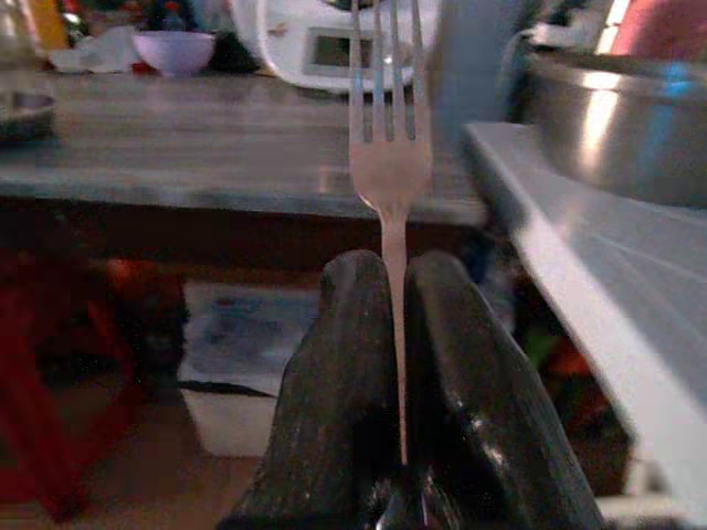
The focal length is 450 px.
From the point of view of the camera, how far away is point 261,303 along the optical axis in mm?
1054

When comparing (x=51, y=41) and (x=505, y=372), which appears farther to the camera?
(x=51, y=41)

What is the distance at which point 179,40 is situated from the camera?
0.855m

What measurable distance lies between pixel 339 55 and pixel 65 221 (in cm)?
49.8

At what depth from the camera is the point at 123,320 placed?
982mm

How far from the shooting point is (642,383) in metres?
0.208

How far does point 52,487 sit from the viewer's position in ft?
2.619

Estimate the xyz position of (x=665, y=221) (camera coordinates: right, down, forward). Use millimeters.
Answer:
(257, -32, 363)

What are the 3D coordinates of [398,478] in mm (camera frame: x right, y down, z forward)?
(7, 35, 71)

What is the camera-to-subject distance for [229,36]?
2.950 feet

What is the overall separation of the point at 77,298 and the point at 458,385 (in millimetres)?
913

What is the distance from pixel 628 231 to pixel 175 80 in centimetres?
89.3

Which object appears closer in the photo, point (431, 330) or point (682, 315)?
point (431, 330)

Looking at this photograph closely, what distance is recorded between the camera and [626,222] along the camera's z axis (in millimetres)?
355

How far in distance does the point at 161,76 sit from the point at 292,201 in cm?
73.6

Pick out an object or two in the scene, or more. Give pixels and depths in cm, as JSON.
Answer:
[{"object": "silver fork", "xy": [390, 144], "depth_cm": 12.8}]

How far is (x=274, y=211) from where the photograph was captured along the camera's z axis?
1.253ft

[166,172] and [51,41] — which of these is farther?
[51,41]
